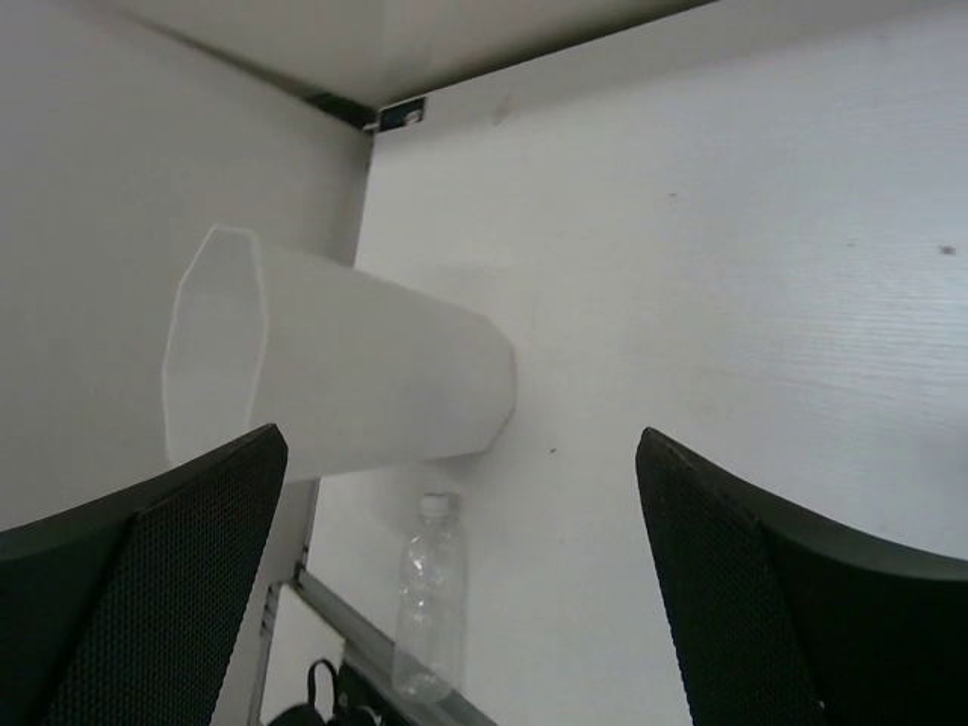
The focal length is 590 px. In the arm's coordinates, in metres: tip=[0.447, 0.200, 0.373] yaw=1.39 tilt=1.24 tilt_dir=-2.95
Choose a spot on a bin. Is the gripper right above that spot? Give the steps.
Bin: pixel (335, 380)
Where the gripper would land: (859, 469)
Error right in the picture ≈ -0.287 m
Error up in the picture ≈ 0.065 m
Picture right, in the arm's axes = (cos(yaw), sin(yaw)) = (cos(1.39), sin(1.39)) = (0.180, 0.984)
Picture up, in the arm's axes = (-sin(yaw), cos(yaw)) = (-0.984, 0.180)
Move = error right × picture right + error up × picture up = -0.287 × (0.180, 0.984) + 0.065 × (-0.984, 0.180) = (-0.116, -0.271) m
Target = tip + move = (0.447, 0.200) + (-0.116, -0.271) = (0.331, -0.071) m
Length of the move = √((-0.116)² + (-0.271)²) = 0.295 m
Lined up (within 0.02 m)? 0.295 ≥ 0.02, so no
